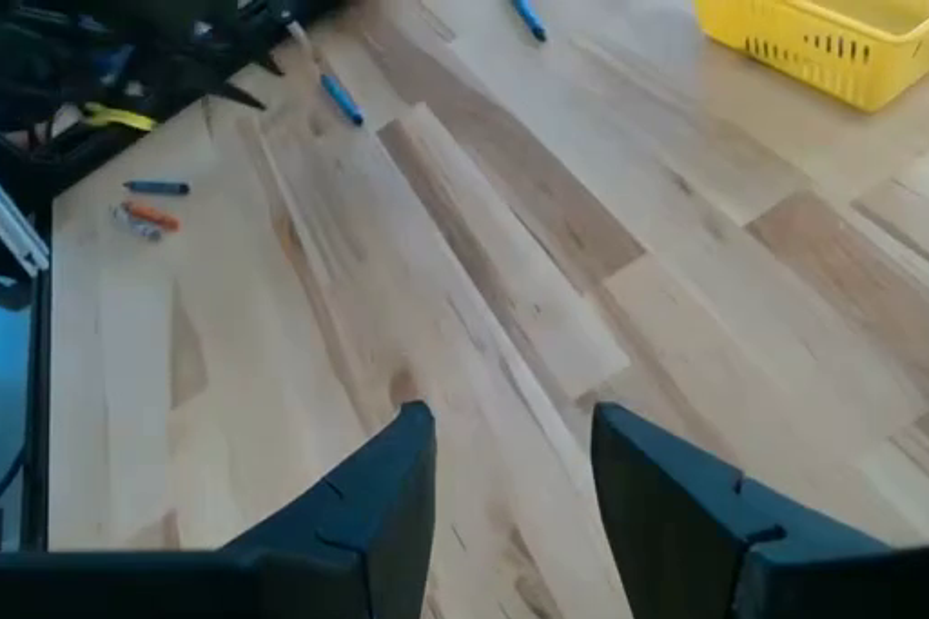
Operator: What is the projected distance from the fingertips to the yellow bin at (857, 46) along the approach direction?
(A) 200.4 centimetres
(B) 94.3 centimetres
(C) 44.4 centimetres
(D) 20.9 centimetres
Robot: D
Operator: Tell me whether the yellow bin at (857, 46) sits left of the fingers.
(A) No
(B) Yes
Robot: A
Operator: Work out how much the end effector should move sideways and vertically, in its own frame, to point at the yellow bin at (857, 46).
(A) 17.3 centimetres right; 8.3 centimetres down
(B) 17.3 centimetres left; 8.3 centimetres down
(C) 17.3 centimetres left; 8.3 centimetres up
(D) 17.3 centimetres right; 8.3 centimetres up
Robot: D
